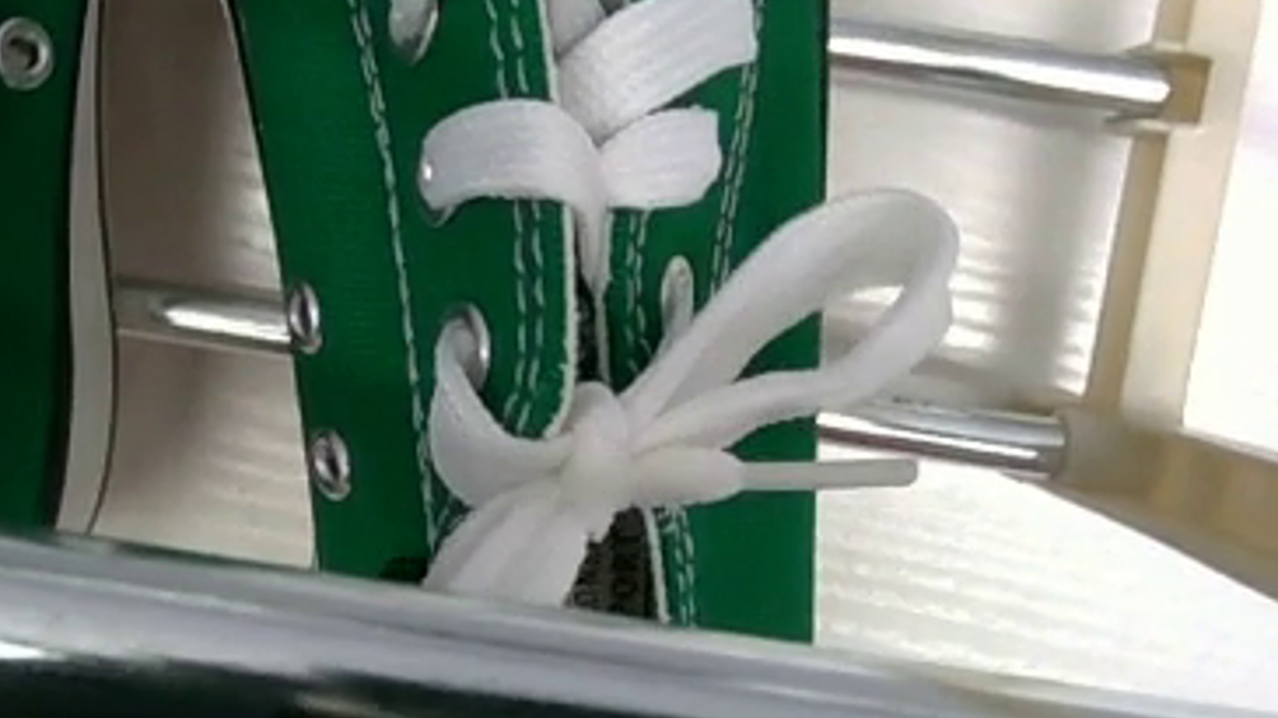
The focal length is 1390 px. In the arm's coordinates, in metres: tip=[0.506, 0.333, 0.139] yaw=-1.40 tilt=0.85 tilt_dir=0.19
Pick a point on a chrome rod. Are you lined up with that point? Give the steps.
Chrome rod: pixel (376, 695)
Where the gripper would land, going straight down: (482, 498)
Error right in the picture: about 0.001 m
Error up in the picture: about 0.005 m (measured parallel to the ground, though from here the point appears below the landing spot)
Picture right, in the arm's axes = (cos(yaw), sin(yaw)) = (cos(-1.40), sin(-1.40)) = (0.170, -0.985)
Picture up, in the arm's axes = (-sin(yaw), cos(yaw)) = (0.985, 0.170)
Move = error right * picture right + error up * picture up = 0.001 * (0.170, -0.985) + 0.005 * (0.985, 0.170) = (0.005, 0.000) m
Goal = tip + move = (0.506, 0.333) + (0.005, 0.000) = (0.511, 0.333) m
Length of the move = sqrt(0.005^2 + 0.000^2) = 0.005 m
Lined up (within 0.02 m)? 0.005 < 0.02, so yes
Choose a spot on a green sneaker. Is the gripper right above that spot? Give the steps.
Green sneaker: pixel (495, 148)
Where the gripper would land, going straight down: (482, 498)
Error right in the picture: about 0.006 m
Error up in the picture: about 0.043 m
Picture right, in the arm's axes = (cos(yaw), sin(yaw)) = (cos(-1.40), sin(-1.40)) = (0.170, -0.985)
Picture up, in the arm's axes = (-sin(yaw), cos(yaw)) = (0.985, 0.170)
Move = error right * picture right + error up * picture up = 0.006 * (0.170, -0.985) + 0.043 * (0.985, 0.170) = (0.043, 0.001) m
Goal = tip + move = (0.506, 0.333) + (0.043, 0.001) = (0.549, 0.334) m
Length of the move = sqrt(0.043^2 + 0.001^2) = 0.043 m
Lined up (within 0.02 m)? 0.043 >= 0.02, so no
